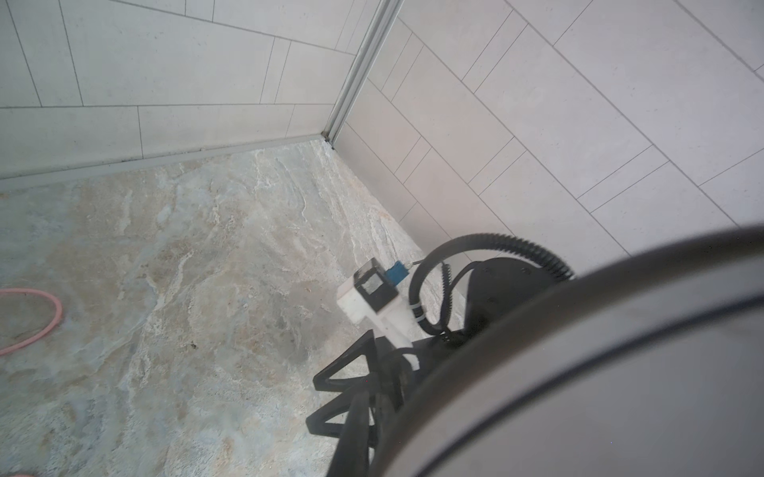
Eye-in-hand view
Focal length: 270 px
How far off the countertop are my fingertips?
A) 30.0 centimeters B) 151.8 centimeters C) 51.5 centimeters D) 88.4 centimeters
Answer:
A)
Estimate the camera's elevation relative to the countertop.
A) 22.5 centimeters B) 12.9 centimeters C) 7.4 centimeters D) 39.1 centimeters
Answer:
D)
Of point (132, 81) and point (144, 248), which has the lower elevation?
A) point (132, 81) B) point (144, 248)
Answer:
B)
